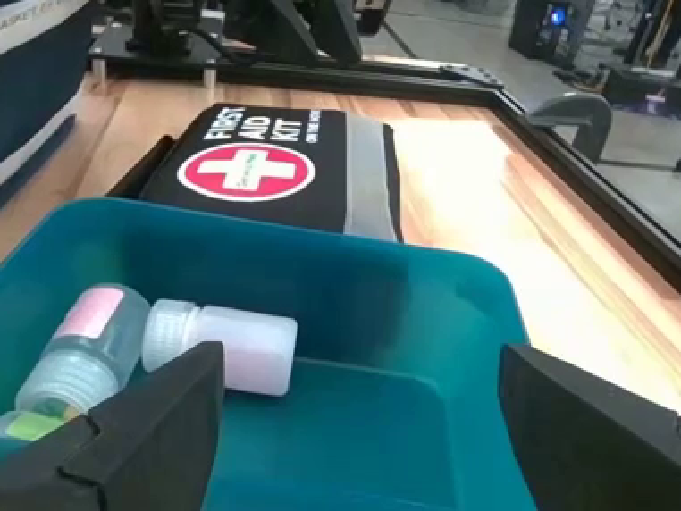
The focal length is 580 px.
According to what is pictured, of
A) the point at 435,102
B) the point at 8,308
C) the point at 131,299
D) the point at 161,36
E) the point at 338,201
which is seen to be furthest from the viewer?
the point at 435,102

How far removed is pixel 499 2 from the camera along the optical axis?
212.27 inches

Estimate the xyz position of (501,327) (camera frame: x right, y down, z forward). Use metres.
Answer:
(0.062, 0.028, 0.226)

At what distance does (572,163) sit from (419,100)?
0.198 metres

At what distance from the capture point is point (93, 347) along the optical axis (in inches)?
8.36

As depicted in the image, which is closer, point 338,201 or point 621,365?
point 338,201

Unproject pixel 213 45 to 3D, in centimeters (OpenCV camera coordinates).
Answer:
(-13.2, -21.7, 59.5)

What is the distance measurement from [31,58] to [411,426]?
0.273 m

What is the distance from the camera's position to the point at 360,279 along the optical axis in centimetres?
24.6

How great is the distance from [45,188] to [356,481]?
0.278 meters

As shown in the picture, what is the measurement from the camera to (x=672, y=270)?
1.280ft

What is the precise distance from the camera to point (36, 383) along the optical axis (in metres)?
0.199

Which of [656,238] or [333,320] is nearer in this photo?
[333,320]

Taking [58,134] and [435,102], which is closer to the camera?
[58,134]

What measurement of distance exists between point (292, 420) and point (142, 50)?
468 mm

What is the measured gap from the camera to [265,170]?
284 mm

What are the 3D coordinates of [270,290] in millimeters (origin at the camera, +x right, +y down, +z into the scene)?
(-31, 15, 251)

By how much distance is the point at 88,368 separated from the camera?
207 millimetres

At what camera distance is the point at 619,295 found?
0.365 metres

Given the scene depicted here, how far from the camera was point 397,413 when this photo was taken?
0.825 ft

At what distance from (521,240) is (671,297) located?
0.322 feet

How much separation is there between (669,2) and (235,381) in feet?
13.780

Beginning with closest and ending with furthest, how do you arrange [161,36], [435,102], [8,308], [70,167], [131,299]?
[8,308] → [131,299] → [70,167] → [161,36] → [435,102]
